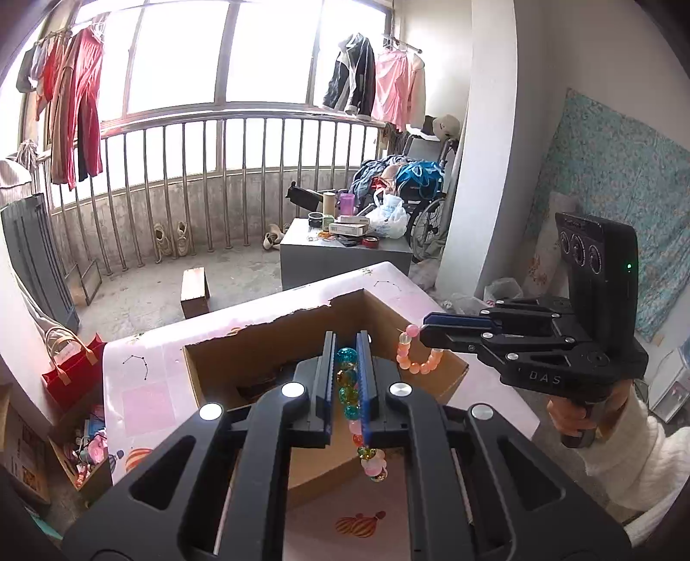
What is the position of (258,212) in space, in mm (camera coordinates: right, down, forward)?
(-685, -518, 2019)

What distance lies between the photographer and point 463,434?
67 millimetres

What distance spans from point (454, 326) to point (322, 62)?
2453 millimetres

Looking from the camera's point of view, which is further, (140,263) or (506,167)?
(140,263)

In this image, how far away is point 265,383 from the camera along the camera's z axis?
15.03 inches

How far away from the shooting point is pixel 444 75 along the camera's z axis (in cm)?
155.2

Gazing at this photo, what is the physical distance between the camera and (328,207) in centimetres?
125.8

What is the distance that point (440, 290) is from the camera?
1.560 meters

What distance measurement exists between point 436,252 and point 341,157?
3.863 feet

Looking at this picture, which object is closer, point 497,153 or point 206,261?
point 497,153

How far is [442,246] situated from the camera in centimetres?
169.6

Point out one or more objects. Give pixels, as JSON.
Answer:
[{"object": "pink bead bracelet", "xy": [412, 356]}]

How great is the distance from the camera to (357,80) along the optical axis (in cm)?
136.2

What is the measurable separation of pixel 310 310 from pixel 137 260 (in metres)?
1.962

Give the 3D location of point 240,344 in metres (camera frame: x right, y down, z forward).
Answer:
(-0.147, 0.096, 0.352)

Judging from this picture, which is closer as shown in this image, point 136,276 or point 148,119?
point 148,119

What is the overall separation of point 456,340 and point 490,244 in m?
1.243

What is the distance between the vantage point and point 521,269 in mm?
1481
